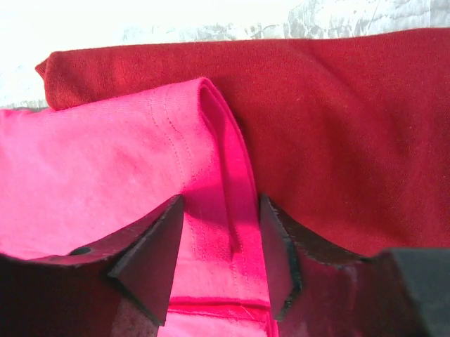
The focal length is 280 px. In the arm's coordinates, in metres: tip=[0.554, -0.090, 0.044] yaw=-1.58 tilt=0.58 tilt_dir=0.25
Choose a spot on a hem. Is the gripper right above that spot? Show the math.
Hem: at (225, 134)
Going straight down, the gripper lands at: (220, 201)
Offset right in the image ≈ 0.005 m
Offset up in the image ≈ 0.038 m
Image right, in the arm's axes = (cos(yaw), sin(yaw)) = (cos(-1.58), sin(-1.58)) = (-0.009, -1.000)
Image up, in the arm's axes = (-sin(yaw), cos(yaw)) = (1.000, -0.009)
Move = offset right × image right + offset up × image up = 0.005 × (-0.009, -1.000) + 0.038 × (1.000, -0.009) = (0.038, -0.005) m
New position = tip + move = (0.554, -0.090) + (0.038, -0.005) = (0.592, -0.095) m
Distance to move = √(0.038² + (-0.005)²) = 0.038 m
Lined up (within 0.02 m)? 0.038 ≥ 0.02, so no
